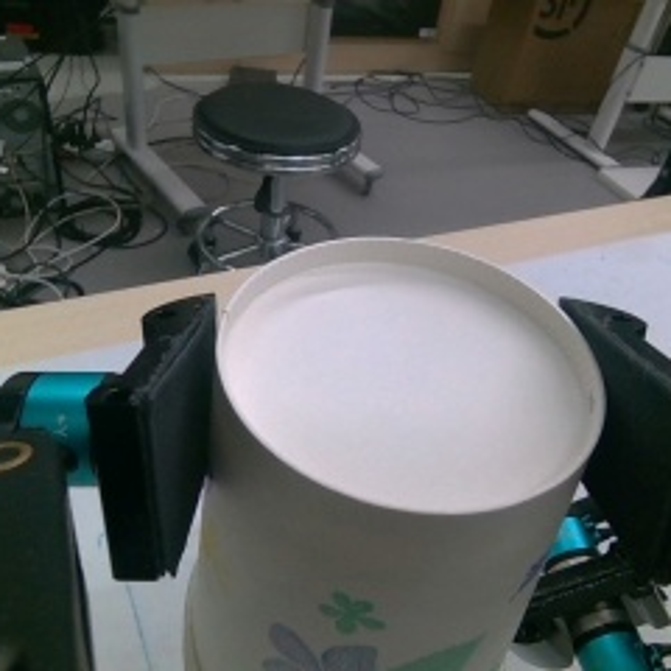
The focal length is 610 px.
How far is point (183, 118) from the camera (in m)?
2.101
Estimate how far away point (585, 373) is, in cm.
9.1
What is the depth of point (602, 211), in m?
0.593
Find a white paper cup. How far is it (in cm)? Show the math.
Position in the image: (409, 409)
Opposite edges: (214, 444), (575, 486)
Size in the image = sqrt((575 - 214)^2 + (486 - 444)^2) = 363 px
Physical size: about 4.8 cm
Distance from the camera = focal length * physical size / size in the image = 610 * 4.8 / 363 = 8.1 cm
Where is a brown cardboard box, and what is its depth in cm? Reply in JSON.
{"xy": [552, 40], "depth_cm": 237.8}
